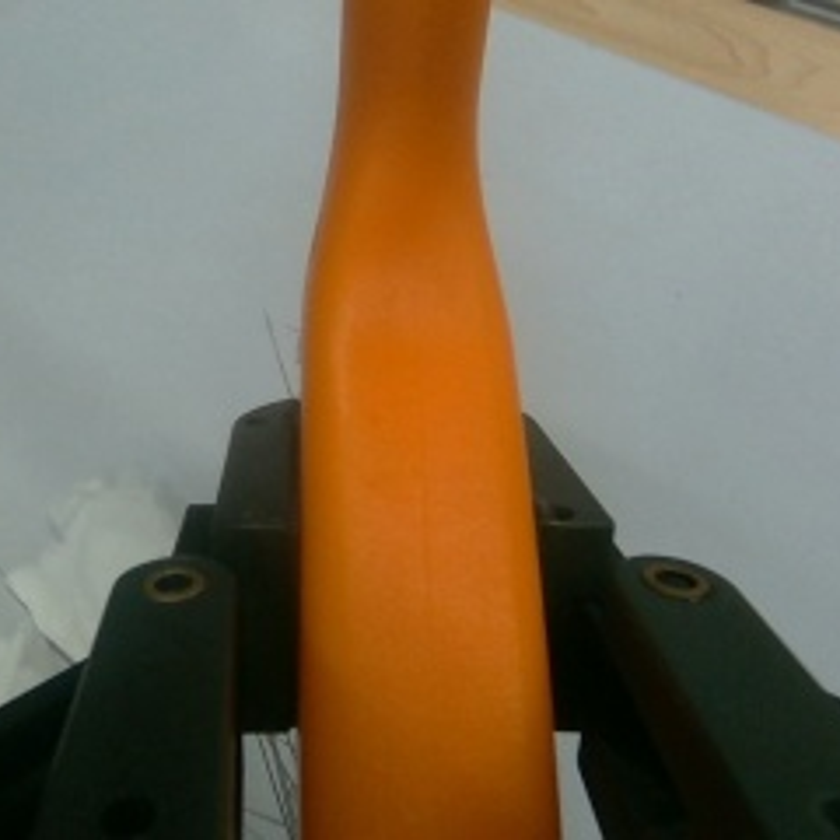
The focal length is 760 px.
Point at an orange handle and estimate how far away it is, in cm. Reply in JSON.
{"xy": [428, 726], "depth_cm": 6.7}
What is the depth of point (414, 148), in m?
0.093
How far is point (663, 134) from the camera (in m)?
0.281
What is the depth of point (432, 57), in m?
0.092
